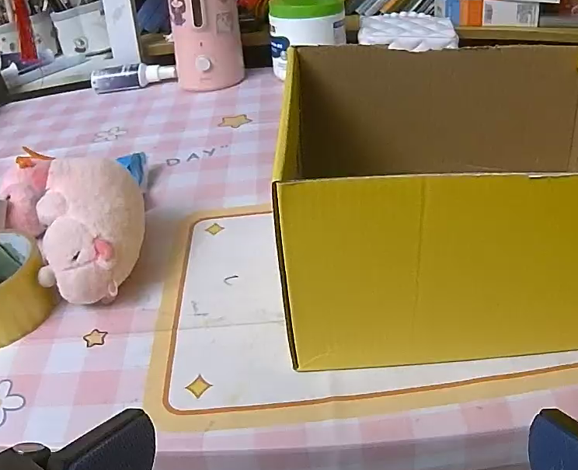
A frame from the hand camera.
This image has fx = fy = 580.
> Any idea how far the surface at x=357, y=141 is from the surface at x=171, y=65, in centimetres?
Approximately 43.4 cm
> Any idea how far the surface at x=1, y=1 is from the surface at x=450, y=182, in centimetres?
Approximately 96.1 cm
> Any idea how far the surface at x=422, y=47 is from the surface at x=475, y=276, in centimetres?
Approximately 47.7 cm
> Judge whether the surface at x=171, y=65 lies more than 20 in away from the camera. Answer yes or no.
Yes
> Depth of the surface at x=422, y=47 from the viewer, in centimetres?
Approximately 67.2 cm
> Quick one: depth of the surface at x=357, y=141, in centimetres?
Approximately 46.1 cm
